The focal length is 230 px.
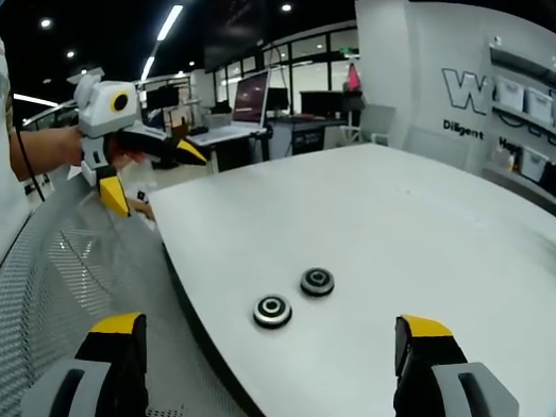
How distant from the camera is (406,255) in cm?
32.9

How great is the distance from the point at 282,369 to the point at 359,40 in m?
2.835

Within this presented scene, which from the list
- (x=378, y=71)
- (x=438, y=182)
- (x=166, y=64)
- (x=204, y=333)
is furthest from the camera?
(x=166, y=64)

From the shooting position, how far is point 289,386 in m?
0.164

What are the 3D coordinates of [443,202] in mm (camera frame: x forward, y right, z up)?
(503, 462, 16)

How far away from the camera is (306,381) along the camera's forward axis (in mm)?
169

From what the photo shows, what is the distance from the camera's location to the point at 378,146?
1123mm

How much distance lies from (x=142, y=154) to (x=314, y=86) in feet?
12.114

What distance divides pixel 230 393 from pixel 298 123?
2.184 metres

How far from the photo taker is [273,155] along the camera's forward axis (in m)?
2.262

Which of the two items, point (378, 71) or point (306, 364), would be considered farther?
point (378, 71)

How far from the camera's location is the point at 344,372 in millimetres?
173

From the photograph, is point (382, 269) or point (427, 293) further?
point (382, 269)

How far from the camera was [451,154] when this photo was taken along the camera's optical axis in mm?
954

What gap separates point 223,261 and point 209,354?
151 millimetres

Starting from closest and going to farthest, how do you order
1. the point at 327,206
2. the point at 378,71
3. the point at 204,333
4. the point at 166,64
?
the point at 204,333 < the point at 327,206 < the point at 378,71 < the point at 166,64

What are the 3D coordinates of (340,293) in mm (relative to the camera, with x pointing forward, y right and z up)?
(272, 82, -110)

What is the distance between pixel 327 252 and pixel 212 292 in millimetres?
187

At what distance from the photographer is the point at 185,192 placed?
58.4 cm

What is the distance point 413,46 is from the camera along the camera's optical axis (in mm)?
1505

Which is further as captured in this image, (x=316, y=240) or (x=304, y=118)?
(x=304, y=118)

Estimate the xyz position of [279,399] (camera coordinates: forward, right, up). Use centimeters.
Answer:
(15.2, 0.2, -17.5)

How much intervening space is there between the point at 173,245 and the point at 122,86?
0.904ft
